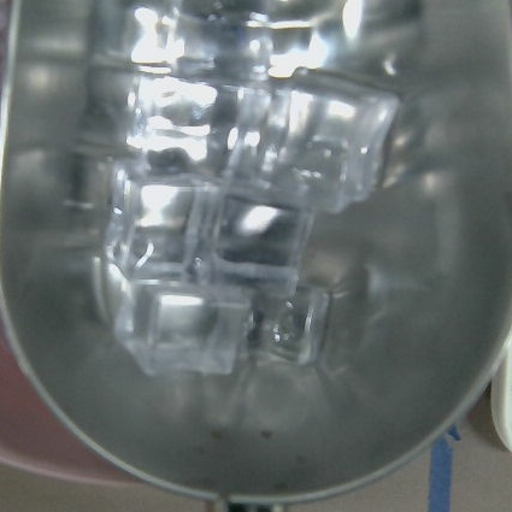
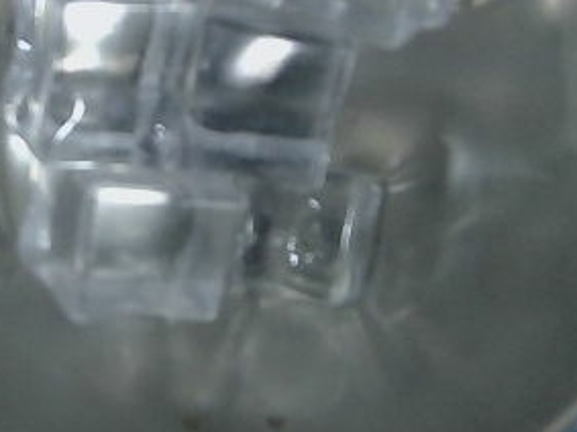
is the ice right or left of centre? left
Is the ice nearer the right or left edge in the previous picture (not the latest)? left
